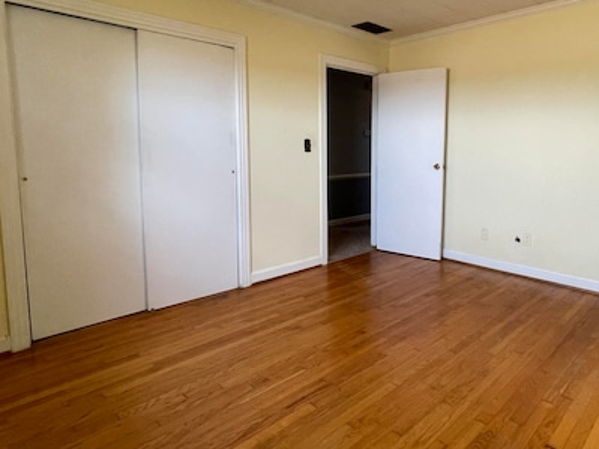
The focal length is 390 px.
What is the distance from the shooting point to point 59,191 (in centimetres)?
268

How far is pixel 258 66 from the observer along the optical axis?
3.24 metres

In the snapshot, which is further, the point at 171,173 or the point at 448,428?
the point at 171,173

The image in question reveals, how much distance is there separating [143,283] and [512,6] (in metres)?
3.59

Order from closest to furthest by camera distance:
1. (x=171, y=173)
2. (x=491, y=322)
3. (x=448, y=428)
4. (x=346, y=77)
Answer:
(x=448, y=428)
(x=491, y=322)
(x=171, y=173)
(x=346, y=77)

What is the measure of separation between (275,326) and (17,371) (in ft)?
4.35

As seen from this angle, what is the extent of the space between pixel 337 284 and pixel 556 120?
2.31 m

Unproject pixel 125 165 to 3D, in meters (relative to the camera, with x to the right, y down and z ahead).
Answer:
(-1.12, -0.42, 2.86)

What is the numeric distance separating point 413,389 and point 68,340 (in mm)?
2096

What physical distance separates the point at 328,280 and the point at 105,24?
2.48 m

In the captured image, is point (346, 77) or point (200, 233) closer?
point (200, 233)

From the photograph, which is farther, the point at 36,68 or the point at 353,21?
the point at 353,21

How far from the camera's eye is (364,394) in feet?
6.31

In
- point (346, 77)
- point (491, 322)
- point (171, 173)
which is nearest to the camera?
point (491, 322)

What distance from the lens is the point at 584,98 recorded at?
2629 millimetres

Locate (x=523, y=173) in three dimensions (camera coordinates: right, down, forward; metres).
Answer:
(2.00, -0.45, 3.12)

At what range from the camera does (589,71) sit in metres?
2.57

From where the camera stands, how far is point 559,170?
2875 millimetres

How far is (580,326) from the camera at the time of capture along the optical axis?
2.32 metres

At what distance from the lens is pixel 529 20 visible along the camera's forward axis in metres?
2.87

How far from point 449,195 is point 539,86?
4.35ft

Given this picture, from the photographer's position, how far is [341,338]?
2.47 metres

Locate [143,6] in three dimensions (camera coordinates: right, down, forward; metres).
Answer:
(-1.01, -1.47, 2.72)
